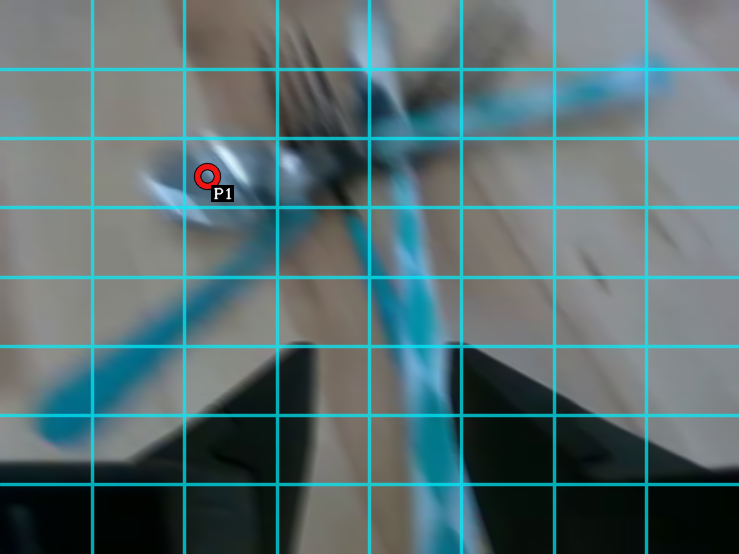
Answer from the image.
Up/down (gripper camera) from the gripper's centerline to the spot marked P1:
up
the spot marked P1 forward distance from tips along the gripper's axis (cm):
7.2
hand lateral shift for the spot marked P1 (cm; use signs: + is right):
-5.4
